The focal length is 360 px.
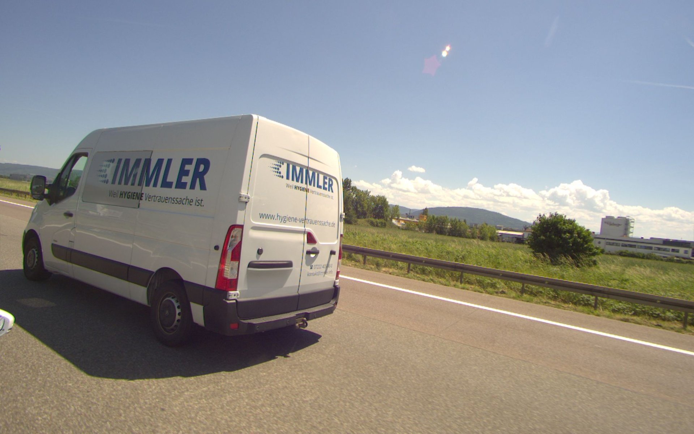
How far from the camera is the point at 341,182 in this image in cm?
326

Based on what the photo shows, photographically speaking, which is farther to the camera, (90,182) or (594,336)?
(594,336)

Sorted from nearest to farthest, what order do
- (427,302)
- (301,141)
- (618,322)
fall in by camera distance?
(301,141) < (427,302) < (618,322)

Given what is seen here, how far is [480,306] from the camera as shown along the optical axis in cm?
911

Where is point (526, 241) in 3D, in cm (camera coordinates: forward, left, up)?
(1677, -838, -67)

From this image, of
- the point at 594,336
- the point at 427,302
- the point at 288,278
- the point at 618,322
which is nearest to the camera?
the point at 288,278

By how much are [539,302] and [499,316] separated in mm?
3679

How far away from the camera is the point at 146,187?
413 centimetres

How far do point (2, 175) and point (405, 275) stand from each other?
31593 mm

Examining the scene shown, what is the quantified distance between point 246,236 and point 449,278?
1254 cm

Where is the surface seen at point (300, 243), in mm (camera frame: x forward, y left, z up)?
(2901, 389, -133)

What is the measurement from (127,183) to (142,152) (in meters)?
0.41

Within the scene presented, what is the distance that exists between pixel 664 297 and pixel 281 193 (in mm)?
14234

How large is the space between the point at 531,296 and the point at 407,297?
6.58 m

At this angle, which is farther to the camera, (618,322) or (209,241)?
(618,322)

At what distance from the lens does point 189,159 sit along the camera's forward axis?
383 centimetres

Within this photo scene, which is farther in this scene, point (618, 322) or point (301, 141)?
point (618, 322)

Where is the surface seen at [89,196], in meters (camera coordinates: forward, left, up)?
(4.95, 3.60, 0.41)

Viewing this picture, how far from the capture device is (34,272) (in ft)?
20.5

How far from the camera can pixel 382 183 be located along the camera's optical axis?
4.05 meters

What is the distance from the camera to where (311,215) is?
293cm

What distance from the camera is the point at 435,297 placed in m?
9.88

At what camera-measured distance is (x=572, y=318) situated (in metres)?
9.00
